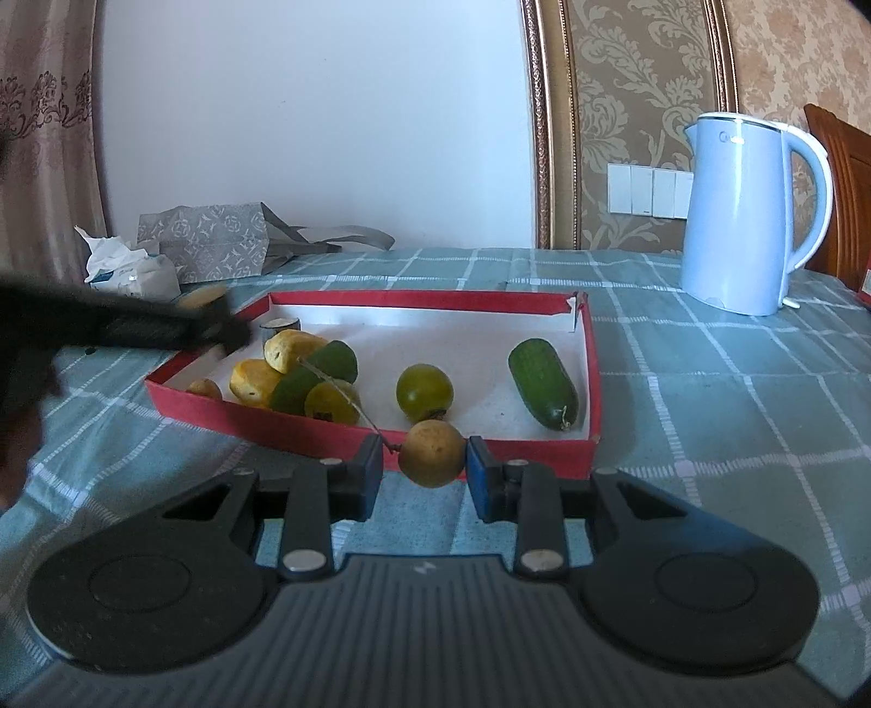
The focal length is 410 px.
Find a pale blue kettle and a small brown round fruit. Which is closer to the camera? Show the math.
Pale blue kettle: at (739, 254), depth ≈ 34.9 cm
Small brown round fruit: at (434, 446), depth ≈ 13.2 cm
Comparison: 13.2 < 34.9
Closer: small brown round fruit
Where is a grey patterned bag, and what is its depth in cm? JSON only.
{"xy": [222, 242], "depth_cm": 58.0}
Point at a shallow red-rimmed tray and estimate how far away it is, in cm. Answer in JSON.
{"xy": [467, 333], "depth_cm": 35.2}
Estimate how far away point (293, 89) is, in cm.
73.0
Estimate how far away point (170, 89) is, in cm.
76.1
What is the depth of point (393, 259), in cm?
62.0
